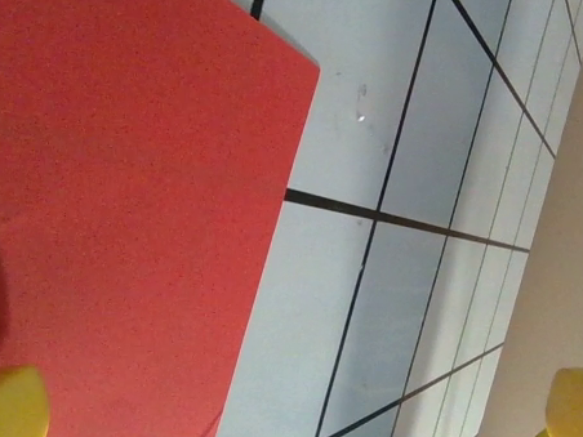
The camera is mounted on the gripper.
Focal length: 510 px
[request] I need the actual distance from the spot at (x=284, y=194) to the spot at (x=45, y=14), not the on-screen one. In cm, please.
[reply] Measured in 3D, the distance from the spot at (x=284, y=194) to the spot at (x=45, y=14) is 8.4 centimeters.
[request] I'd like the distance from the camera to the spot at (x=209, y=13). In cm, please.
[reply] The range from the camera to the spot at (x=209, y=13) is 11.1 centimeters.
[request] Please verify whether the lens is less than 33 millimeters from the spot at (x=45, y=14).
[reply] no
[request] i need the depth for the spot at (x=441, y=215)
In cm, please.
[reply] The spot at (x=441, y=215) appears at a camera distance of 27.7 centimeters.
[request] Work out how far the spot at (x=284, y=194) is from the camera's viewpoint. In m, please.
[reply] The range from the camera to the spot at (x=284, y=194) is 0.152 meters.
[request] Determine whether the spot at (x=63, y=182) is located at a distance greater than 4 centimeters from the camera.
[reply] yes
